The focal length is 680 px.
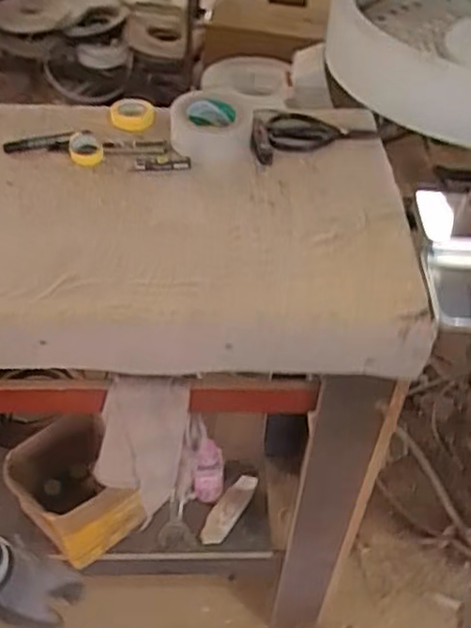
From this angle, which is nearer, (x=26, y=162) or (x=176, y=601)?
(x=26, y=162)

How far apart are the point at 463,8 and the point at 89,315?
119.4 cm

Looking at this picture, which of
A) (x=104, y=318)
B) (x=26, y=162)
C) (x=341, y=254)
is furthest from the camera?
(x=26, y=162)

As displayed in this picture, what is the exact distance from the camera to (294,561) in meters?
1.251

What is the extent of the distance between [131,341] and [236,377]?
0.552ft

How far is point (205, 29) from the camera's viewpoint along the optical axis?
2.686 meters

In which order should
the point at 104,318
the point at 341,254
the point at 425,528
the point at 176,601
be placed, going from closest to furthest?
1. the point at 104,318
2. the point at 341,254
3. the point at 176,601
4. the point at 425,528

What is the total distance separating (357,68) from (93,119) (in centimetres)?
43.8

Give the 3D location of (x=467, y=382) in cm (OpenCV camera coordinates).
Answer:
(64.2, 19.5, 188.6)

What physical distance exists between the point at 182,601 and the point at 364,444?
75.3cm

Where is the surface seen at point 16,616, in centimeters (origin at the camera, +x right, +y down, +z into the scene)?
(-22.1, 30.2, 63.8)

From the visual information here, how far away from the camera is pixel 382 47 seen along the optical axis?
3.751 ft

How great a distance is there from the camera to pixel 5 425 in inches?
56.23

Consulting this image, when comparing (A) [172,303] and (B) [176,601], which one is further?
(B) [176,601]

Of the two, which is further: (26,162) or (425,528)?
(425,528)

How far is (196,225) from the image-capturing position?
95.1 cm

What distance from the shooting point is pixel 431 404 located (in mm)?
1946

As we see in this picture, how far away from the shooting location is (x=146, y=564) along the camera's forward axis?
1.269 m

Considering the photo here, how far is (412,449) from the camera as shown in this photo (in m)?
1.882

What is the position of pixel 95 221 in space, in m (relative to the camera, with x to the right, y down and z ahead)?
(-0.191, -0.119, 0.975)

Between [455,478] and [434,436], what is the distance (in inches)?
5.15

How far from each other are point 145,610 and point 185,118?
1.047m

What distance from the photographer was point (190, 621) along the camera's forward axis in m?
1.471
